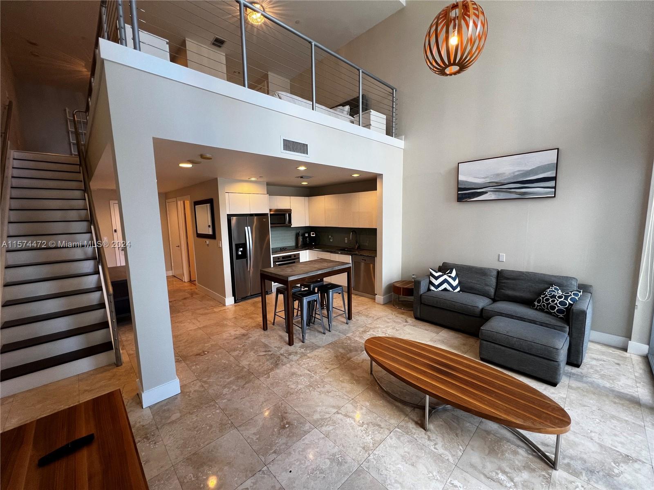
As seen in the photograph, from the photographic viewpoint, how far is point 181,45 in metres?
5.54

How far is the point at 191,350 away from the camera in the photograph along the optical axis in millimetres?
3297

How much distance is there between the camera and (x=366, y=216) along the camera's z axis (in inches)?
207

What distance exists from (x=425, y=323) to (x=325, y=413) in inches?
93.1

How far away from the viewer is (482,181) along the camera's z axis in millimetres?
3895

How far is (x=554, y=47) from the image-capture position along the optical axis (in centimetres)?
322

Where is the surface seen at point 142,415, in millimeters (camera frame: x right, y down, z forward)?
(-1613, 1488, 2242)

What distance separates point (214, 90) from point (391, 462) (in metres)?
3.47

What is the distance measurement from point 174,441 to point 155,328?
36.2 inches

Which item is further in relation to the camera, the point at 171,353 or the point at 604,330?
the point at 604,330

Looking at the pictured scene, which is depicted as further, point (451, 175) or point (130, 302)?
point (451, 175)

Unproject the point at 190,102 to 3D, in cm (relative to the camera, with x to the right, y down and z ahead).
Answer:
(-128, -134, 241)

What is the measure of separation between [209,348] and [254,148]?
2574 mm

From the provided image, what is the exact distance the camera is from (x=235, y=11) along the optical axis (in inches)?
185

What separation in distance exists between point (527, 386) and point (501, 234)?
248 cm

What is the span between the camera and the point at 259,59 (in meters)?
6.09

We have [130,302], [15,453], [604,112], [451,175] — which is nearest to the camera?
[15,453]

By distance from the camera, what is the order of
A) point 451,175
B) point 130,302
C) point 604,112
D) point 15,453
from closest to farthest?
point 15,453 < point 130,302 < point 604,112 < point 451,175

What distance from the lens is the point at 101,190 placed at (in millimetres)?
6047

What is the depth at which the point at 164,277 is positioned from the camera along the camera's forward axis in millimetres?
2328

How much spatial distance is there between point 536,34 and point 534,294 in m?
3.36

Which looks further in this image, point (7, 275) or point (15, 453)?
point (7, 275)

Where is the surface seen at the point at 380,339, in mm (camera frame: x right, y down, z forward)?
(550, 975, 2650)
